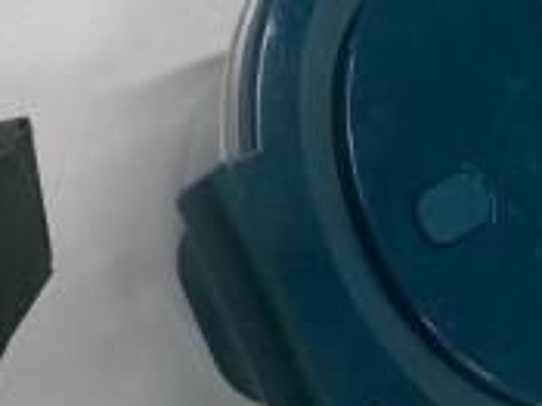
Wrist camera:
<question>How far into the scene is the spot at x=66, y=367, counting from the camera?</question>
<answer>From the lens, the spot at x=66, y=367 is about 15.6 centimetres away.</answer>
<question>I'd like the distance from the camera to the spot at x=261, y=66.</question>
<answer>From the viewpoint of this photo, the spot at x=261, y=66 is 12.1 centimetres away.</answer>
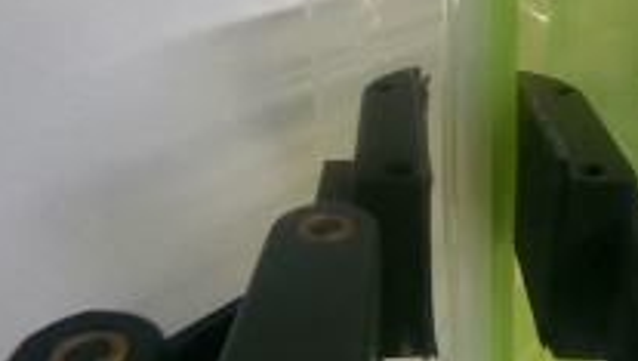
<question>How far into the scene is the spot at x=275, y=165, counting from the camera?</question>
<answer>From the lens, the spot at x=275, y=165 is about 15.0 centimetres away.</answer>
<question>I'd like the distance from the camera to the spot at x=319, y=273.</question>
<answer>From the viewpoint of this photo, the spot at x=319, y=273 is 6.8 centimetres away.</answer>
